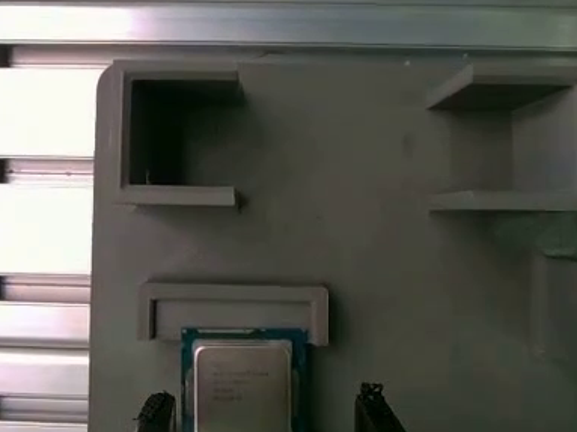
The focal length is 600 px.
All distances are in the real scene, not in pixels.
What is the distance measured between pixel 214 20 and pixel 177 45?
16mm

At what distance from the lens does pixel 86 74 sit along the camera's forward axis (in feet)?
0.641

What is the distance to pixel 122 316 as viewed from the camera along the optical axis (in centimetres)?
19.0

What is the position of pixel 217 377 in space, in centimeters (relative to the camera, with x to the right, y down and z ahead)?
(-2.1, 4.8, 17.8)

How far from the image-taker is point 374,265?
195mm

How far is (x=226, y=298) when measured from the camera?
0.182m

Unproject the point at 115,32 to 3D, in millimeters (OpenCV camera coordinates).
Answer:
(-59, -63, 196)

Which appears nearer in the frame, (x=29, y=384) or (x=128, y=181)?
(x=128, y=181)

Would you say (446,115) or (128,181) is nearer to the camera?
(128,181)

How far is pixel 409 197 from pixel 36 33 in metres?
0.137

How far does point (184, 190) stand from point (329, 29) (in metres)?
0.084

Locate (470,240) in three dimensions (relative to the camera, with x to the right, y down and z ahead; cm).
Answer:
(5.8, 0.7, 19.7)

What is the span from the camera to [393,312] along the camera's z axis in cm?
19.6

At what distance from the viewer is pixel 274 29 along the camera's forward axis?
0.200m

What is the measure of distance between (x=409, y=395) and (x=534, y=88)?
10.1 centimetres

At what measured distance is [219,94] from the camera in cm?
17.4

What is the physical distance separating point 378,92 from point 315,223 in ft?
0.155

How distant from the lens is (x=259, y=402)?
0.179m

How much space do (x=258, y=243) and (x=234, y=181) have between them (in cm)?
2.1

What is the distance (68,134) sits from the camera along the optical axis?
19.5 cm
